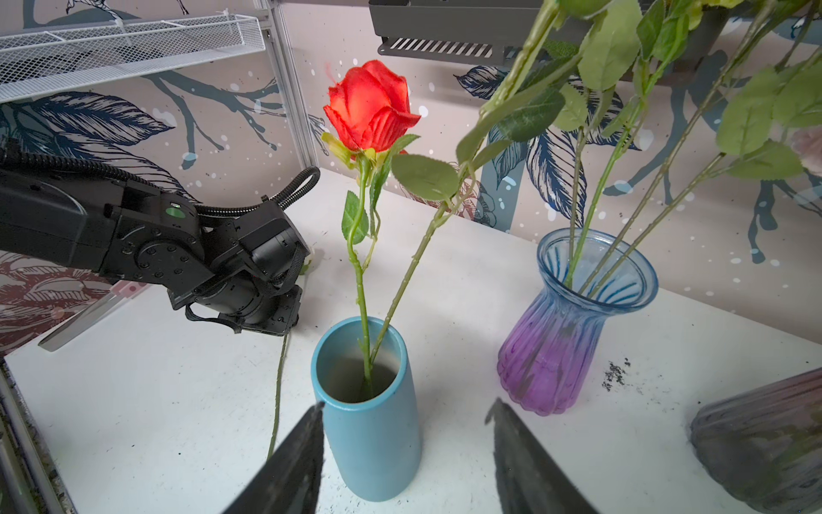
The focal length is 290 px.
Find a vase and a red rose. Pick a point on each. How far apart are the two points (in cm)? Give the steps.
Vase: pixel (546, 352), depth ≈ 32.0 cm
Red rose: pixel (369, 115), depth ≈ 19.6 cm
Gap in the image plane ≈ 26.1 cm
Depth gap = 32.0 - 19.6 = 12.4 cm
Distance = √(gap in the image plane² + depth gap²) = √(26.1² + 12.4²) = 28.9 cm
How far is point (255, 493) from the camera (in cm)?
6.0
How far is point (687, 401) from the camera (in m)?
0.389
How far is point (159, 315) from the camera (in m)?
0.513
